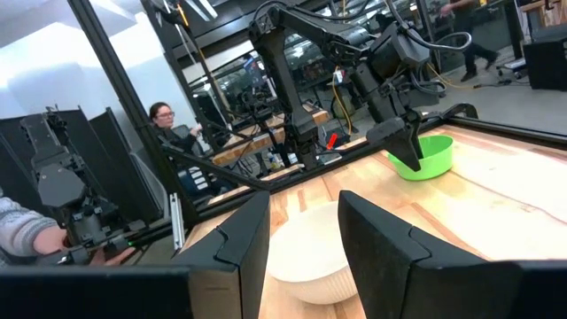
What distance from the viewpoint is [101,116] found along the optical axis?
117.39 inches

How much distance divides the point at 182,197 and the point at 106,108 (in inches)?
109.34

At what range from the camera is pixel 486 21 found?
3.733 metres

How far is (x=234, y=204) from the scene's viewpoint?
0.795 m

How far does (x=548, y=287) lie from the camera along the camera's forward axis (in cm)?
3.4

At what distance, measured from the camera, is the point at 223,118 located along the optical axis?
305.7cm

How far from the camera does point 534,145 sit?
0.484 metres

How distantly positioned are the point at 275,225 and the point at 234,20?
3633 mm

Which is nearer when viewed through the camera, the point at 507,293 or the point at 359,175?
the point at 507,293

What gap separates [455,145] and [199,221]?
65.8cm

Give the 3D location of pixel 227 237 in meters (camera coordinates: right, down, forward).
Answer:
(-0.013, 0.019, 0.069)

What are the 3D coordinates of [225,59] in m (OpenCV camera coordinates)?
(-0.738, -1.277, 3.711)

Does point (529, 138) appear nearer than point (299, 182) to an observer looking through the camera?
Yes

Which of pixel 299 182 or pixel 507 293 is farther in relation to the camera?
pixel 299 182

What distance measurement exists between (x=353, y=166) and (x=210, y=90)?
9.389ft

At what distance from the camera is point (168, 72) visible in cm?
335.8

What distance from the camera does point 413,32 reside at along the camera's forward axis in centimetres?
44.5
